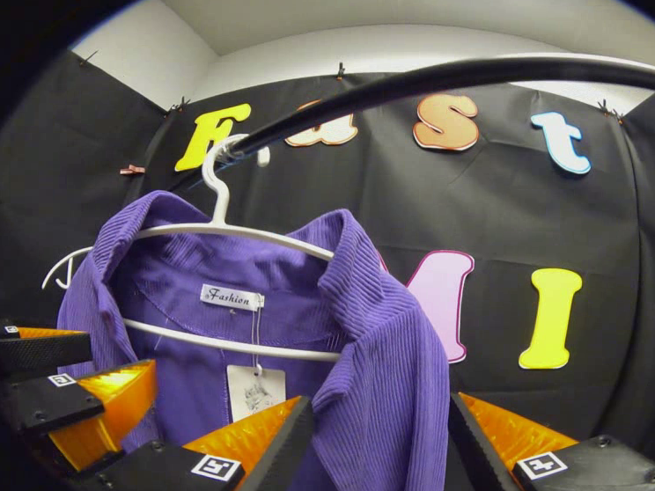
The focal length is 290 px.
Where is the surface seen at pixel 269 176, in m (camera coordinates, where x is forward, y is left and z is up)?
(0.809, 0.176, 0.233)

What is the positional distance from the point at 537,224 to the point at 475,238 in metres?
0.19

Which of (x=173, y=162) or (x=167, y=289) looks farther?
(x=173, y=162)

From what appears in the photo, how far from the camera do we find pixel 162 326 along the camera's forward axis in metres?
0.21

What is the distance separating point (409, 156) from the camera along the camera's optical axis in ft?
2.35

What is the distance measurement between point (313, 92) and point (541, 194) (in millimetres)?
825

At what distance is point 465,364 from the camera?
0.55 meters

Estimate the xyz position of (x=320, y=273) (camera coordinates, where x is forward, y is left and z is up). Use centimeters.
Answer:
(22.3, 0.6, -2.5)

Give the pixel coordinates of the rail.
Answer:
(517, 73)

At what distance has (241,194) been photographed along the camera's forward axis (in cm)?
81.8

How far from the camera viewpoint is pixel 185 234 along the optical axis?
0.23 m

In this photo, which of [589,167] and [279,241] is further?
[589,167]

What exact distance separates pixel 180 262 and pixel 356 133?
2.313ft

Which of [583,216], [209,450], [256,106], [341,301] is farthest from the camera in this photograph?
[256,106]

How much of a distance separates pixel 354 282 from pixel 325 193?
1.974ft

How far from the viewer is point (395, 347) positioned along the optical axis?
0.602ft

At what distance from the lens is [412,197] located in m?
0.69

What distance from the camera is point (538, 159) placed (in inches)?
24.22
